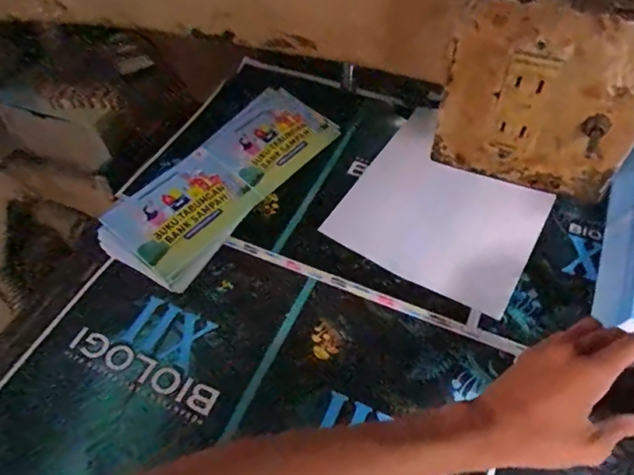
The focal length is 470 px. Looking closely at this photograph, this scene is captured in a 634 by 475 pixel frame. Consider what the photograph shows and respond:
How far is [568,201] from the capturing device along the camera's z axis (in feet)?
1.776

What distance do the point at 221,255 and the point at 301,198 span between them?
11.8 centimetres

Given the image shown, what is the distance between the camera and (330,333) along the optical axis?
0.468m

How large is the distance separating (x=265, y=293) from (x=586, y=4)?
1.194 ft

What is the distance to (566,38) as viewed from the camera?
25.7 centimetres

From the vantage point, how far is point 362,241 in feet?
1.784

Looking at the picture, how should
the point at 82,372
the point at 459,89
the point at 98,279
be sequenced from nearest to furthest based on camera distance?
the point at 459,89
the point at 82,372
the point at 98,279

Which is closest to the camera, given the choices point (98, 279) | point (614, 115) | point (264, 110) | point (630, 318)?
point (614, 115)

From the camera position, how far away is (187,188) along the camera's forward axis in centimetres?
55.1

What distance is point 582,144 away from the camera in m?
0.297

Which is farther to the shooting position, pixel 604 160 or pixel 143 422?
pixel 143 422

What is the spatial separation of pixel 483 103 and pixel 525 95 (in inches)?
1.02

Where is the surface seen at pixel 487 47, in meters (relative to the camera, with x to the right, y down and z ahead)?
(0.100, -0.112, 0.279)

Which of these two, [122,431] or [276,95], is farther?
[276,95]

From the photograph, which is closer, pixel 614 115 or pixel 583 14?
pixel 583 14

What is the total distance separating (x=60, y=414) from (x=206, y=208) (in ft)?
0.824

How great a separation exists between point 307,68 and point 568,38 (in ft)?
1.328

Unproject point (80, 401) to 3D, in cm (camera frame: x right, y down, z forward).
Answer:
(-21.7, 15.0, 43.4)

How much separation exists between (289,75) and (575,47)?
1.409ft

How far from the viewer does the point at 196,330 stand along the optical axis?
473 millimetres

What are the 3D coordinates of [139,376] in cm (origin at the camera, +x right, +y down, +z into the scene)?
(-16.9, 13.2, 45.1)

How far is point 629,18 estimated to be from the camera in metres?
0.239

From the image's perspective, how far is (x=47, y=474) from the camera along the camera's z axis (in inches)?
15.56
